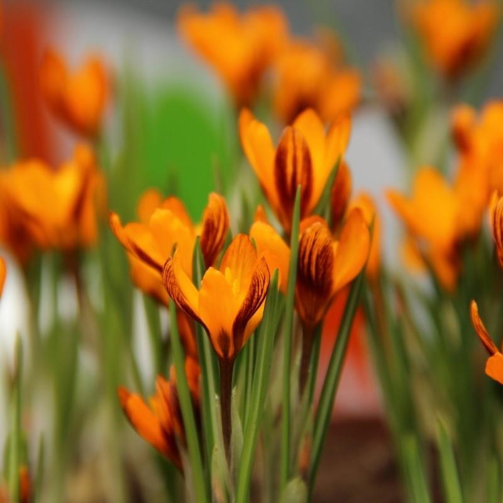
Do you know how wide the orange petal at x=314, y=273 is, in centimetres?
Answer:
Roughly 0.9 centimetres.
What's the depth to the orange petal at x=314, y=273, in centimetres?
Answer:
Roughly 28.9 centimetres.
